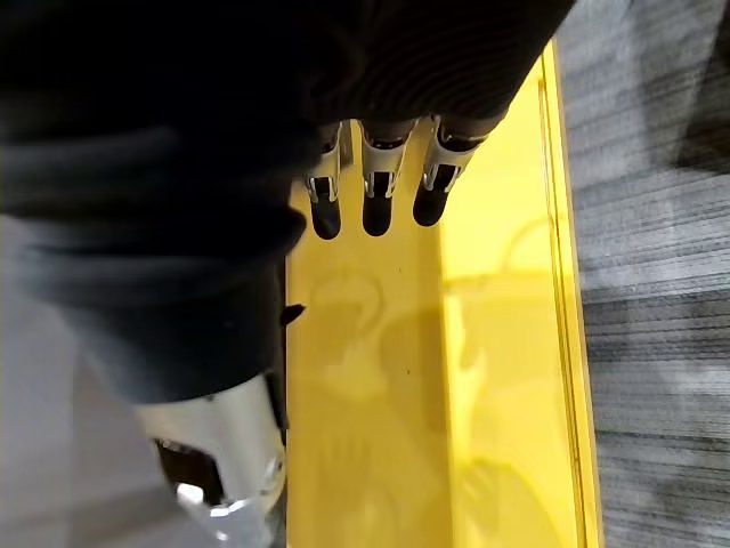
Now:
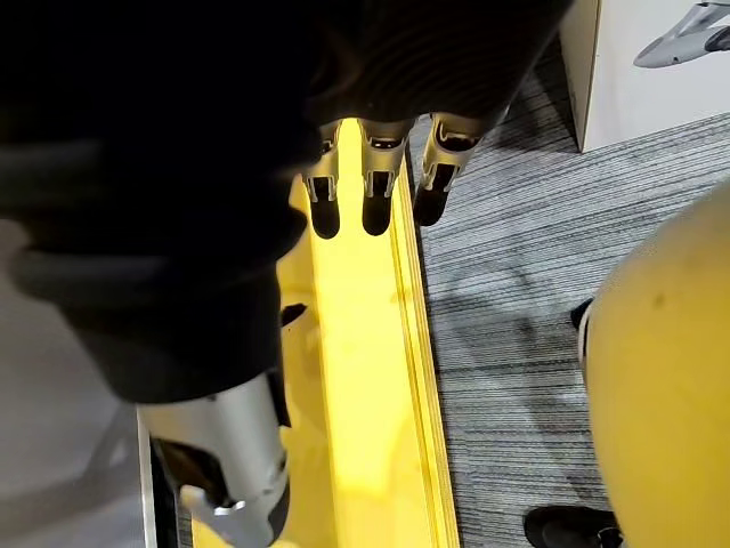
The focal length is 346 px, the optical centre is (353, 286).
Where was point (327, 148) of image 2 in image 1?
on the gripper
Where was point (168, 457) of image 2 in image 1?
on the gripper
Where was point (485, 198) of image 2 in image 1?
[658, 229]
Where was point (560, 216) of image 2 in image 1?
out of view
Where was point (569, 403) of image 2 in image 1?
out of view
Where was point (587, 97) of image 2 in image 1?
out of view
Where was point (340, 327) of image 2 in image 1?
[478, 380]
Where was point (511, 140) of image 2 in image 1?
[696, 159]
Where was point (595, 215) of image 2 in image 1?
out of view
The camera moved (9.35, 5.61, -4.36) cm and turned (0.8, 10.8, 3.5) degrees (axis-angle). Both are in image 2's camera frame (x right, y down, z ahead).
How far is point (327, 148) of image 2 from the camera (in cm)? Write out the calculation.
Match in image 1: it moves with the camera, so can't triangulate
Depth by eye ≈ 11.1 cm
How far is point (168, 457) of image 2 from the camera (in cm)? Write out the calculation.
Match in image 1: it moves with the camera, so can't triangulate
Depth by eye ≈ 7.3 cm
